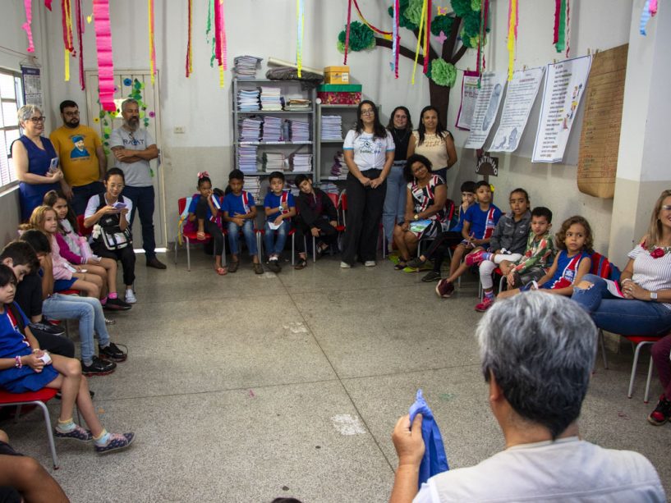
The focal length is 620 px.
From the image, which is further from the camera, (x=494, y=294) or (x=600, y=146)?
(x=494, y=294)

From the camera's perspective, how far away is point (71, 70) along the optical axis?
264 inches

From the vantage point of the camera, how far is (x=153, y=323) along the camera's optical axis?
4852 mm

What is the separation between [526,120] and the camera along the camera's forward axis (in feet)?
18.7

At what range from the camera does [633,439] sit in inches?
126

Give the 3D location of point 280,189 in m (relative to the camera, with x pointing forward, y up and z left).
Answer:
(6.65, 0.67, 0.59)

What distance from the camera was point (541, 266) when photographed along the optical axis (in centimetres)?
469

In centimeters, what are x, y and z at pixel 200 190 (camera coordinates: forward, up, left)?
(660, 65, 143)

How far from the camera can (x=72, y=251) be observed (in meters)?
4.74

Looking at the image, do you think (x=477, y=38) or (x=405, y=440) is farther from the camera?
(x=477, y=38)

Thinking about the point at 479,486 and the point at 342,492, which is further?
the point at 342,492

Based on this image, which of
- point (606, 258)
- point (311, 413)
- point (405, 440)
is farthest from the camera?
point (606, 258)

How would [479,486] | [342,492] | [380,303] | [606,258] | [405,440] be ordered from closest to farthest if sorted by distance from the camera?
[479,486], [405,440], [342,492], [606,258], [380,303]

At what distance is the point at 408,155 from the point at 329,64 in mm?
1591

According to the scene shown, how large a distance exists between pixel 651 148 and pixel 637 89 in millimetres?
408

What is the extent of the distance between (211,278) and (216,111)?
216 centimetres

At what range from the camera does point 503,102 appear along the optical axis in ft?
20.4

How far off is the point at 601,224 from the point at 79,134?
15.6ft

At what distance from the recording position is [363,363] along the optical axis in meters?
4.15

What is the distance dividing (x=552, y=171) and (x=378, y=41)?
305 centimetres

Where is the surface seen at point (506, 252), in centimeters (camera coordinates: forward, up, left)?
(526, -1, -143)

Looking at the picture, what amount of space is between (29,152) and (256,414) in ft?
10.2

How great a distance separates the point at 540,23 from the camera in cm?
557
